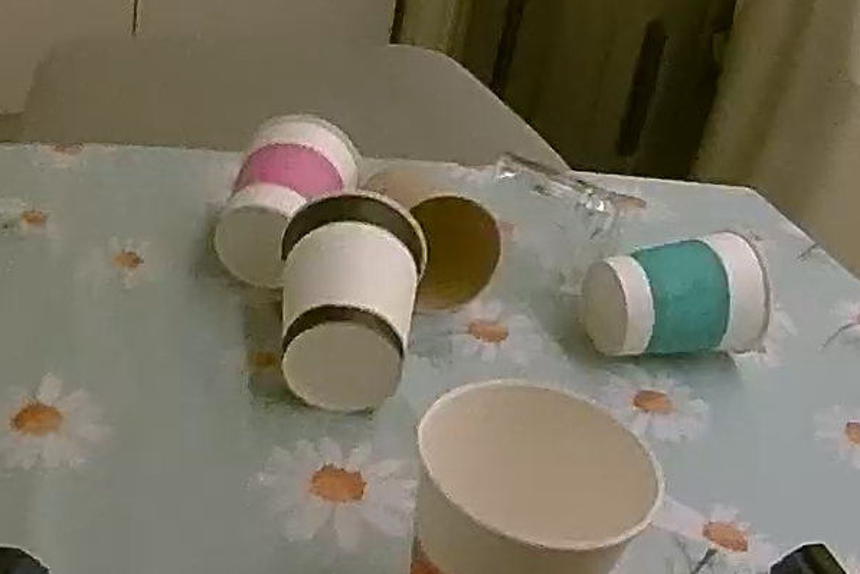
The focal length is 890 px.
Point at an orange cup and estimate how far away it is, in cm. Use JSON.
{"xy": [516, 538], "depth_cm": 23.1}
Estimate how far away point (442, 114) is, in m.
0.92
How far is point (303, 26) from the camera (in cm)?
165.9
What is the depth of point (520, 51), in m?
1.33
